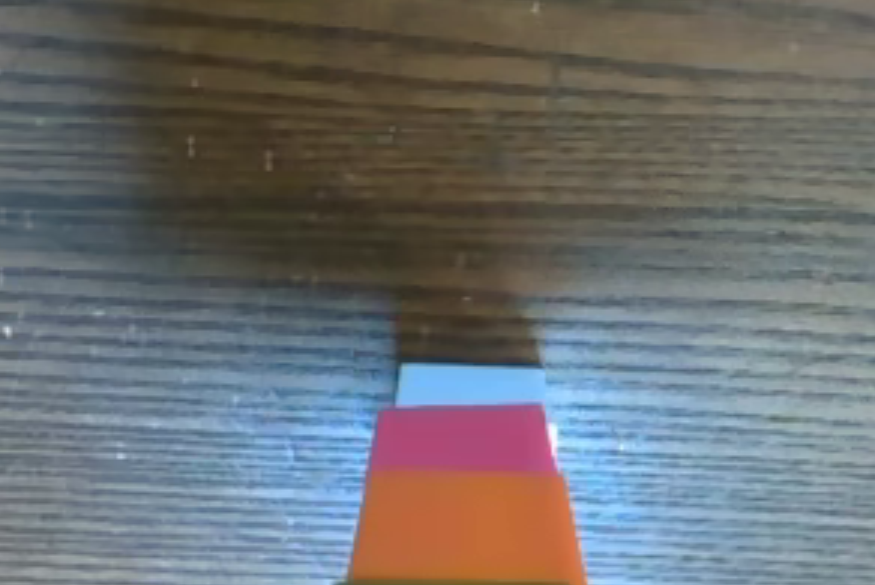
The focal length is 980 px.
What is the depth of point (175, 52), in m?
0.155
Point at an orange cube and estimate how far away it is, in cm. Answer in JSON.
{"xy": [453, 526], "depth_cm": 11.5}
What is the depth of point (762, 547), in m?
0.190
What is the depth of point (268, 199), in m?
0.164
